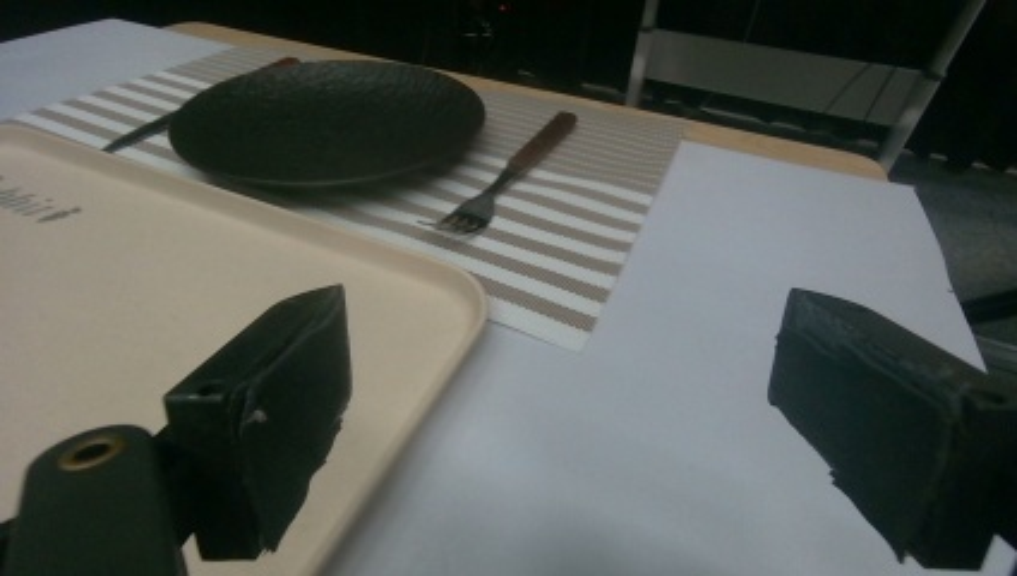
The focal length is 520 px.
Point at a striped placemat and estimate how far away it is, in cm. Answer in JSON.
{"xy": [564, 258], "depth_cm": 28.4}
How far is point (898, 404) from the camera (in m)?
0.068
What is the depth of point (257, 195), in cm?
31.5
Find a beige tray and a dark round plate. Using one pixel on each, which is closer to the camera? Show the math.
Beige tray: pixel (109, 277), depth ≈ 25.1 cm
Dark round plate: pixel (325, 116), depth ≈ 38.8 cm
Comparison: 25.1 < 38.8
Closer: beige tray
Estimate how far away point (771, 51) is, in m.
1.442
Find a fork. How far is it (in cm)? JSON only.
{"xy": [504, 174], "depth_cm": 34.2}
